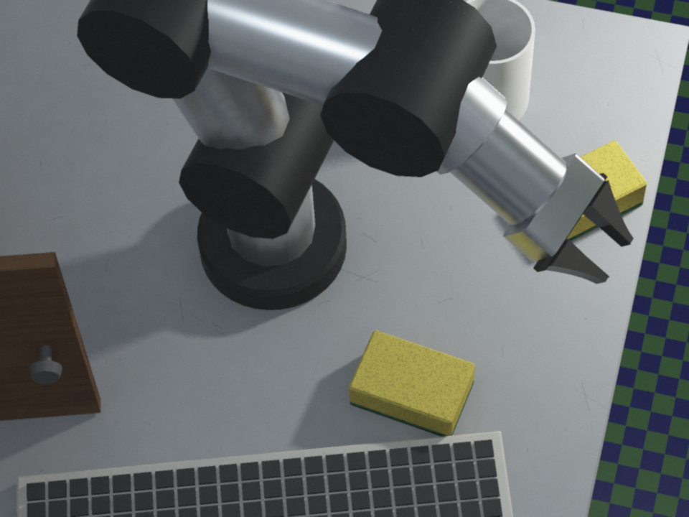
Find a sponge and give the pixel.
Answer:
(411, 384)

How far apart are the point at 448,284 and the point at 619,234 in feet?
0.825

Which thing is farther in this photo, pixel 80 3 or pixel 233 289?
pixel 80 3

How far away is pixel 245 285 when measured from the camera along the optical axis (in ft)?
5.973

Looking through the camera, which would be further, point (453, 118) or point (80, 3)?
point (80, 3)

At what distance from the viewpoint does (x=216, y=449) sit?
1.776m

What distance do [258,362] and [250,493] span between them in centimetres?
13.9

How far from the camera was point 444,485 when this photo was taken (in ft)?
5.690

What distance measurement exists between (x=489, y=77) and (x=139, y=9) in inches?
17.65

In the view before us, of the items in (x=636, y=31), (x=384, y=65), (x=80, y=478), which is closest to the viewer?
(x=384, y=65)

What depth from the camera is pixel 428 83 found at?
1.538 m

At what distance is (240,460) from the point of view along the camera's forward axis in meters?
1.755

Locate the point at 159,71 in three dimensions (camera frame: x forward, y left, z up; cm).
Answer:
(157.4, 14.8, 14.9)

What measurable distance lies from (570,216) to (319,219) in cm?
31.9

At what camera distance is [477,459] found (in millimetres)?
1749

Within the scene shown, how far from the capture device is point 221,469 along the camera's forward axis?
174.8 centimetres

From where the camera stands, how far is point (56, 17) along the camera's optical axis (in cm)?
202.6

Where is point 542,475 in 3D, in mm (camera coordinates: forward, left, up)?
(1754, -176, -193)
